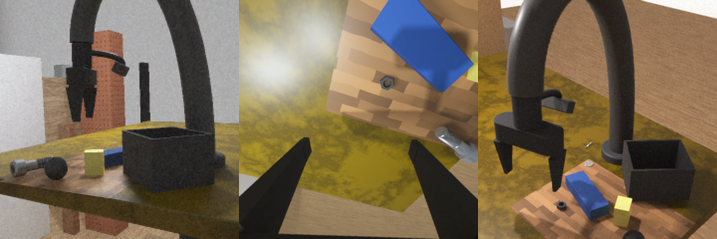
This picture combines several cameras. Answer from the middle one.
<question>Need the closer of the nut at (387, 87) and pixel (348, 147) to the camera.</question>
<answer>The nut at (387, 87)</answer>
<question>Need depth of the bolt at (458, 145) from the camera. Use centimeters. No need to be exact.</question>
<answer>20 cm</answer>
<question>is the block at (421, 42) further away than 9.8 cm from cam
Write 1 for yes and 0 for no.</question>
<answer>1</answer>
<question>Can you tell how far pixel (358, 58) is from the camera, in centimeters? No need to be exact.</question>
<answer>17 cm</answer>
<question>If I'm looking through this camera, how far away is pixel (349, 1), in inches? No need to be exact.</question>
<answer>6 in</answer>
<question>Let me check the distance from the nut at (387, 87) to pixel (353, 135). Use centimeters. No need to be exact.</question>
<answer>10 cm</answer>
